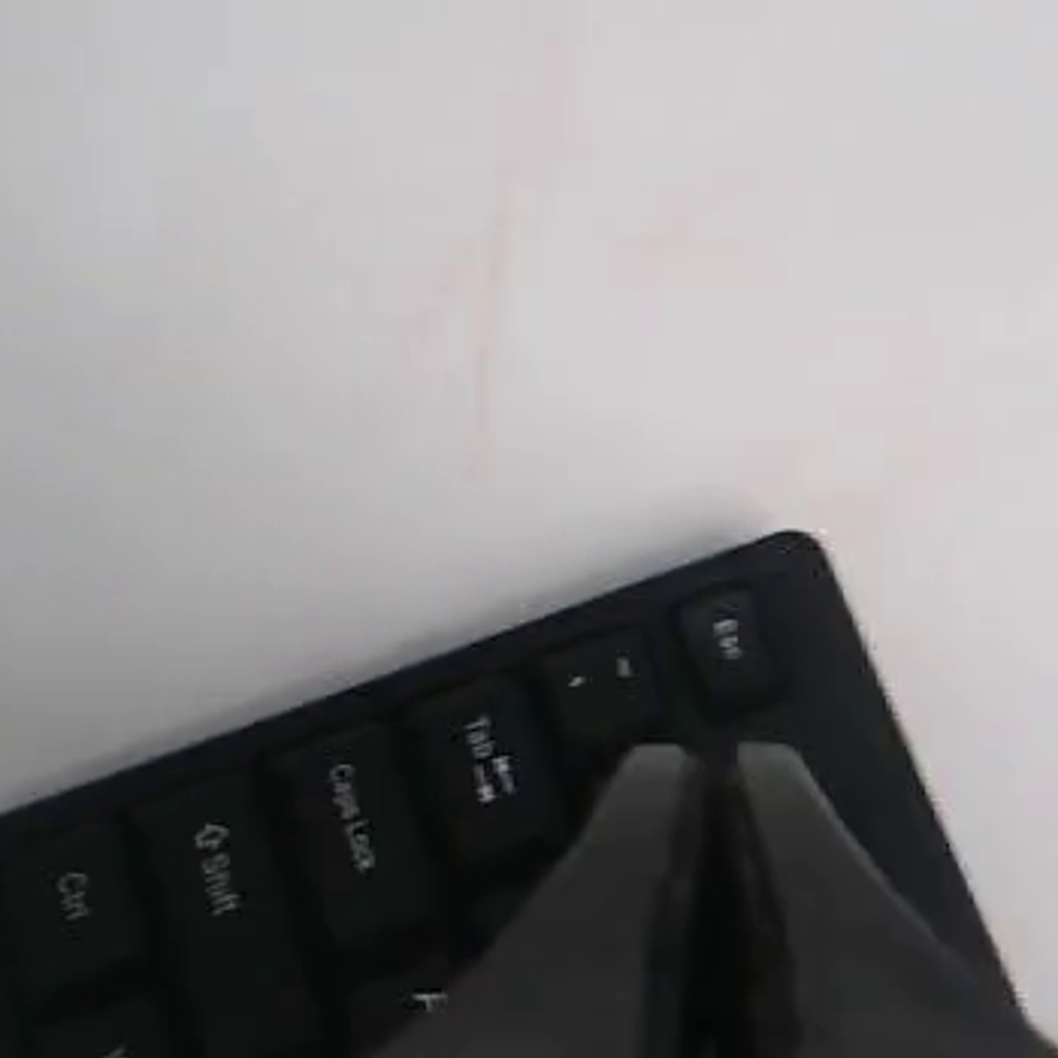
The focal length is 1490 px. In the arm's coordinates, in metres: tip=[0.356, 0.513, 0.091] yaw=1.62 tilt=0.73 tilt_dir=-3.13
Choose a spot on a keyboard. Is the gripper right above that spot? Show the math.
Keyboard: pixel (149, 953)
Spot straight below the gripper: (655, 1006)
Gap right in the image ~ -0.068 m
Gap up in the image ~ 0.005 m
Image right, in the arm's axes = (cos(yaw), sin(yaw)) = (cos(1.62), sin(1.62)) = (-0.049, 0.999)
Image up, in the arm's axes = (-sin(yaw), cos(yaw)) = (-0.999, -0.049)
Move = gap right * image right + gap up * image up = -0.068 * (-0.049, 0.999) + 0.005 * (-0.999, -0.049) = (-0.002, -0.068) m
Target = tip + move = (0.356, 0.513) + (-0.002, -0.068) = (0.354, 0.445) m
Distance to move = sqrt((-0.002)**2 + (-0.068)**2) = 0.068 m
Lined up (within 0.02 m)? 0.068 >= 0.02, so no
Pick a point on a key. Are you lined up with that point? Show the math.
Key: pixel (358, 832)
Spot straight below the gripper: (655, 1006)
Gap right in the image ~ -0.042 m
Gap up in the image ~ 0.021 m
Image right, in the arm's axes = (cos(yaw), sin(yaw)) = (cos(1.62), sin(1.62)) = (-0.049, 0.999)
Image up, in the arm's axes = (-sin(yaw), cos(yaw)) = (-0.999, -0.049)
Move = gap right * image right + gap up * image up = -0.042 * (-0.049, 0.999) + 0.021 * (-0.999, -0.049) = (-0.019, -0.043) m
Target = tip + move = (0.356, 0.513) + (-0.019, -0.043) = (0.337, 0.470) m
Distance to move = sqrt((-0.019)**2 + (-0.043)**2) = 0.047 m
Lined up (within 0.02 m)? 0.047 >= 0.02, so no
